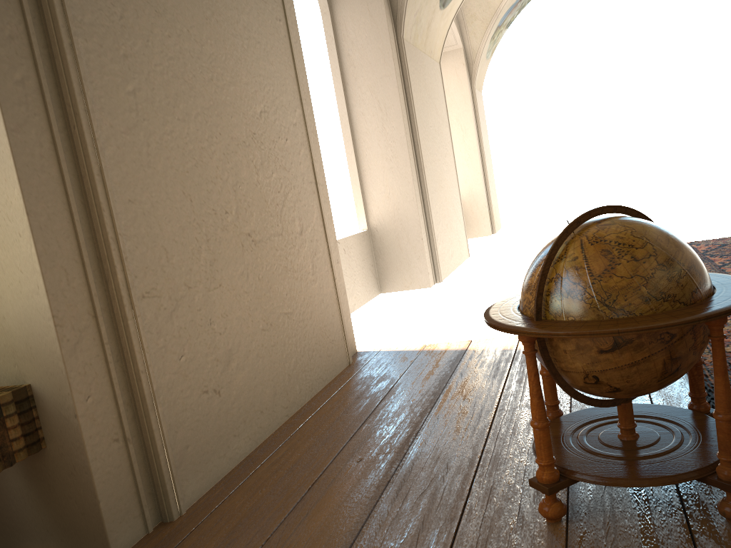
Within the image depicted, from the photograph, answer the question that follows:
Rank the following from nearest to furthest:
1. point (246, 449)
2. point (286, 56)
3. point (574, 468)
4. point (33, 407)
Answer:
point (574, 468)
point (33, 407)
point (246, 449)
point (286, 56)

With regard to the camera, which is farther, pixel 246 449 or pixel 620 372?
pixel 246 449

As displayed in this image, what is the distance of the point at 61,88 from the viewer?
11.3ft

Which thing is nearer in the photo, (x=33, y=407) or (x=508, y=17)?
(x=33, y=407)

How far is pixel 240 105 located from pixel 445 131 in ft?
28.4

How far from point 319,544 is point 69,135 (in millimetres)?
2569

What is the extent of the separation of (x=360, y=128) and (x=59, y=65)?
7.51m

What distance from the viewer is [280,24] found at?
6.04m

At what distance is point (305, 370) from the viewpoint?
5.68 metres

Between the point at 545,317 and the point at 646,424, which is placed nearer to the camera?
the point at 545,317

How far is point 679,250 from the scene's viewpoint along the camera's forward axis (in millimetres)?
2870

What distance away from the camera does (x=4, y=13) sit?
3169mm

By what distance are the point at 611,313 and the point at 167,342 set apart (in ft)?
8.46

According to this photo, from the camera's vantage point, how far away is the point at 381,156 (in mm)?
10587

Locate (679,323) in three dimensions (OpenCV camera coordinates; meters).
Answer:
(1.27, 0.15, 2.55)

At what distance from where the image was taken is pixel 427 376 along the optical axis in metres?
5.76

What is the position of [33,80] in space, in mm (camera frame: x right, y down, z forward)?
(-1725, -1074, 3292)

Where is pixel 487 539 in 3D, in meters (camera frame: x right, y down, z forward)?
(0.58, 1.20, 3.02)

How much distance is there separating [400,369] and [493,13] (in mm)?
13640

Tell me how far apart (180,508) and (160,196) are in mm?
1932

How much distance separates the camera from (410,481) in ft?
12.3

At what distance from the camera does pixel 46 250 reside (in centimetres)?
324

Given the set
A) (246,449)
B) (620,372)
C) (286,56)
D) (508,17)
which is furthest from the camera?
(508,17)
